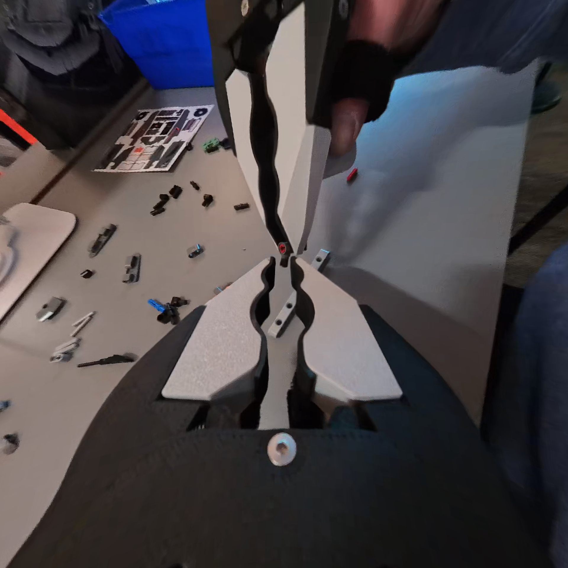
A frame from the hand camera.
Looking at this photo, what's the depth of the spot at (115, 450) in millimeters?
Somewhere near 52 mm.
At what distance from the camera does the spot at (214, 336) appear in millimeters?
81 mm from the camera.
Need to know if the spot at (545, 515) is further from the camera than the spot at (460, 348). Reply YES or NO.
NO
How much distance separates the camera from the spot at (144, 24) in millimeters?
The depth is 340 mm.
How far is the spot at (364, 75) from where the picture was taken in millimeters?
It's roughly 106 mm from the lens.
